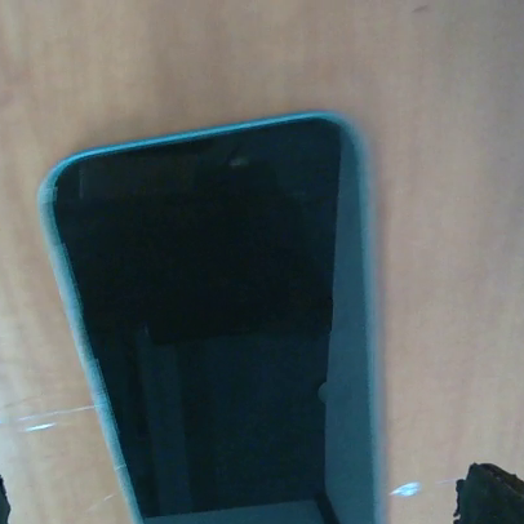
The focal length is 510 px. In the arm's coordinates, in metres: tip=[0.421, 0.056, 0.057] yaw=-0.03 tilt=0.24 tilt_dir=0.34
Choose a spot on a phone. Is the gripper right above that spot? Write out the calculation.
Phone: pixel (212, 251)
Where the gripper would land: (195, 388)
Error right in the image ≈ 0.005 m
Error up in the image ≈ 0.037 m
Image right, in the arm's axes = (cos(yaw), sin(yaw)) = (cos(-0.03), sin(-0.03)) = (1.000, -0.030)
Image up, in the arm's axes = (-sin(yaw), cos(yaw)) = (0.030, 1.000)
Move = error right × image right + error up × image up = 0.005 × (1.000, -0.030) + 0.037 × (0.030, 1.000) = (0.006, 0.037) m
Goal = tip + move = (0.421, 0.056) + (0.006, 0.037) = (0.427, 0.093) m
Distance to move = √(0.006² + 0.037²) = 0.037 m
Lined up (within 0.02 m)? 0.037 ≥ 0.02, so no
